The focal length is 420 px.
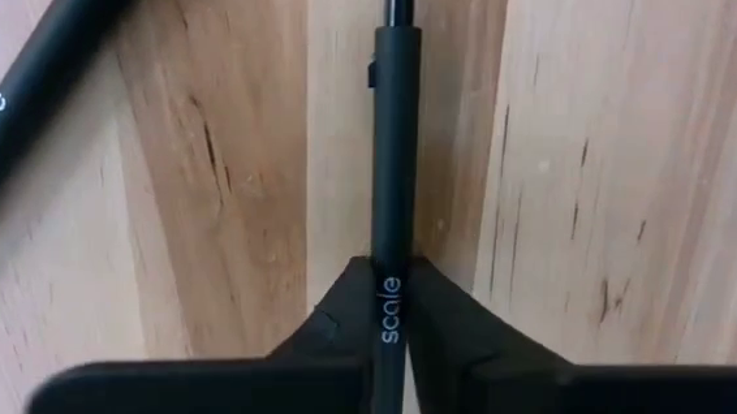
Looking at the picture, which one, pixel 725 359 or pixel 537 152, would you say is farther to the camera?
pixel 725 359

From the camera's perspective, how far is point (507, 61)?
0.078 m

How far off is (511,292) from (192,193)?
71 millimetres

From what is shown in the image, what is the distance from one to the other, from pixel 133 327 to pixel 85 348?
0.013 m

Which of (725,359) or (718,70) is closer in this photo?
(718,70)

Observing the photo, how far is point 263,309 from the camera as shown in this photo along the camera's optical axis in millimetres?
94

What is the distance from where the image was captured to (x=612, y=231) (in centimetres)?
9.3

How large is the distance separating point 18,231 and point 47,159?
1.7 centimetres

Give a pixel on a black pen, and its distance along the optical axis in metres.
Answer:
[393, 164], 0.078 metres

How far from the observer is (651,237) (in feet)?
0.307

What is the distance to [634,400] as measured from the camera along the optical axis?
3.5 cm

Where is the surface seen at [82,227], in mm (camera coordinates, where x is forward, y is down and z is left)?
(83, 4, 58)

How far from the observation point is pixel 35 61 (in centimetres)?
7.0

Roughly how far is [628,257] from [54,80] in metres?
0.121

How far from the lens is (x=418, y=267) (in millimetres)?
94

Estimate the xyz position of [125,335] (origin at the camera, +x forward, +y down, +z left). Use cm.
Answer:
(9.4, 2.9, 5.6)

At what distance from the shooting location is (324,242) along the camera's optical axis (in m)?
0.088
